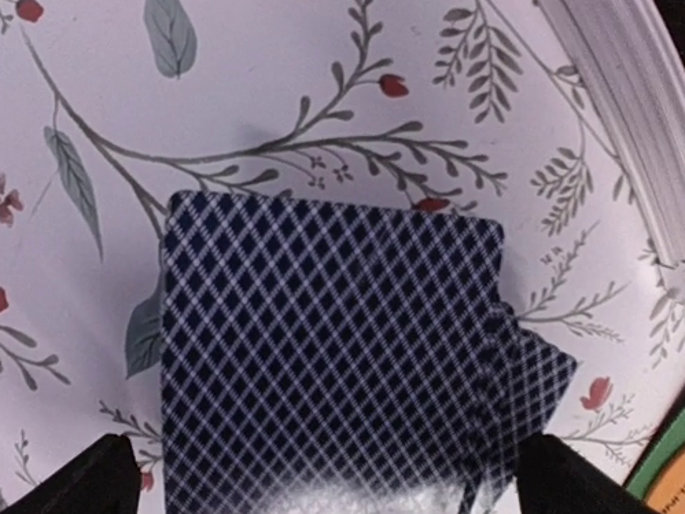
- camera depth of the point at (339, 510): 3.4 inches
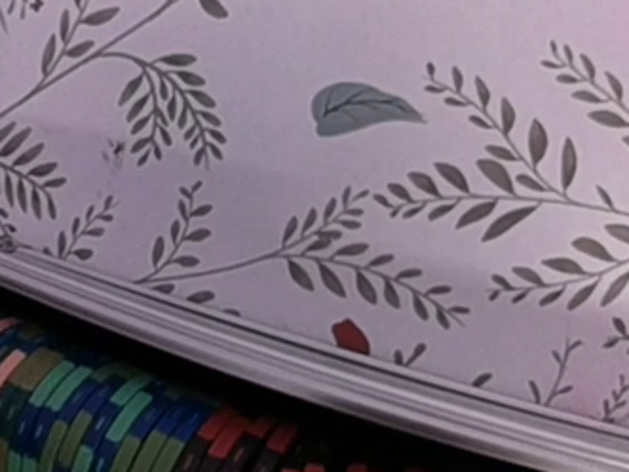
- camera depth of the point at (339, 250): 5.2 inches
